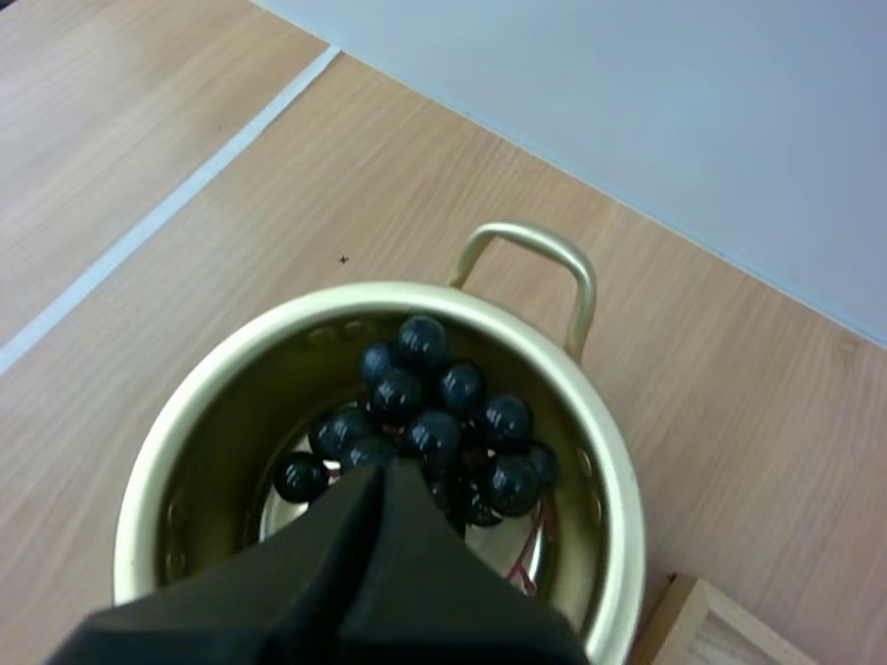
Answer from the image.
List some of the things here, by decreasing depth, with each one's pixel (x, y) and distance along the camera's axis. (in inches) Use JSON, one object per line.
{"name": "wooden box", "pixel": [693, 622], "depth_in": 7.6}
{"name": "gold metal pot", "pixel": [198, 493], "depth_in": 7.5}
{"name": "dark grape bunch", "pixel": [477, 453], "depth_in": 7.2}

